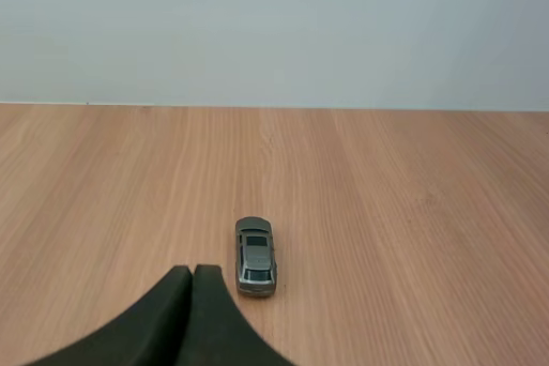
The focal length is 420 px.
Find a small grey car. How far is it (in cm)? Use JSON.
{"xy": [255, 267], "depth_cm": 26.3}
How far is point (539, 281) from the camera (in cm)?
28.3
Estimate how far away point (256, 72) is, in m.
0.464
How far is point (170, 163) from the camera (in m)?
0.392
